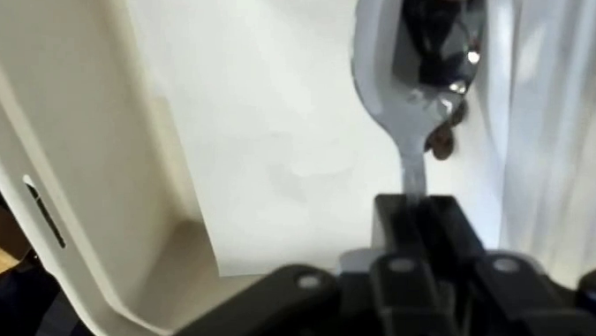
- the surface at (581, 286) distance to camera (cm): 12
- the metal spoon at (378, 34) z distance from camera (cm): 16
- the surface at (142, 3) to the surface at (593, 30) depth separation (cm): 5
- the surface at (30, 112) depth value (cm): 19
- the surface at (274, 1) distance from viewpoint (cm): 18
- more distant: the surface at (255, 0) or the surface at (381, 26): surface at (255, 0)
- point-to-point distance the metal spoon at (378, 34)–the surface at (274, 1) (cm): 4
